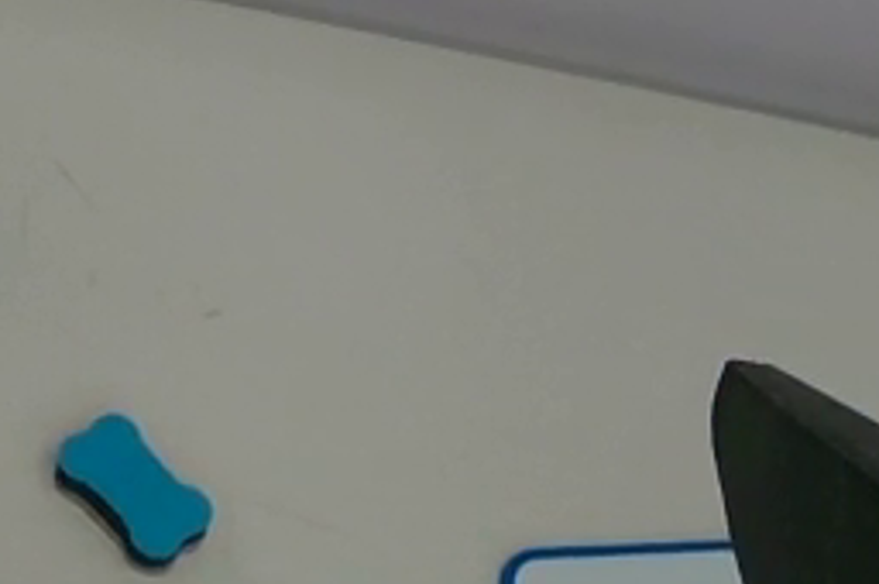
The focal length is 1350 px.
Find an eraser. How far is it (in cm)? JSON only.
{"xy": [135, 492], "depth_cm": 59.6}
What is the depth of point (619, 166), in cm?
84.3
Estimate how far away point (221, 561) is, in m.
0.595
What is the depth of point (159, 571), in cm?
58.4
